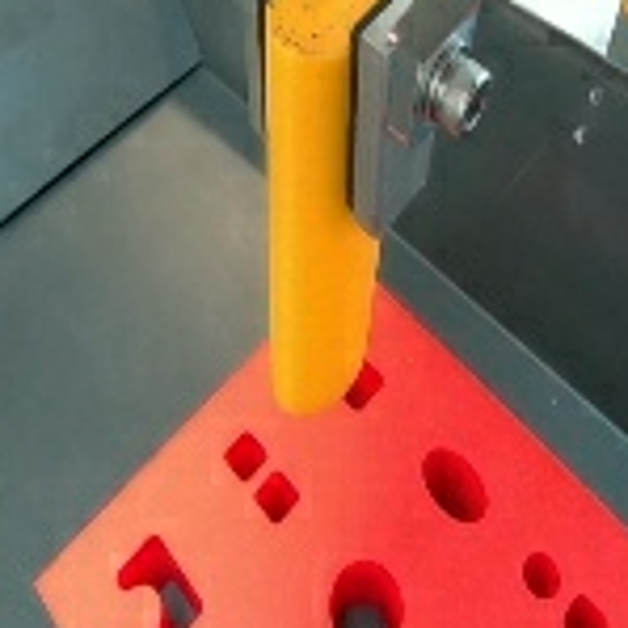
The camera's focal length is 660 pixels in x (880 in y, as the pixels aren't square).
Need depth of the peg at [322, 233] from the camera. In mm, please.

approximately 144 millimeters

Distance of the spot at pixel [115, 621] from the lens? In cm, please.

approximately 31.9 centimeters

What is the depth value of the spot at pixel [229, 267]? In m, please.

approximately 0.482 meters

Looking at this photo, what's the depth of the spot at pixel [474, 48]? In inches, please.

approximately 15.9 inches

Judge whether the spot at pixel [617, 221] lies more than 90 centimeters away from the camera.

no

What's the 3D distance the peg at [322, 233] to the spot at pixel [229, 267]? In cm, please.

approximately 34.4 centimeters

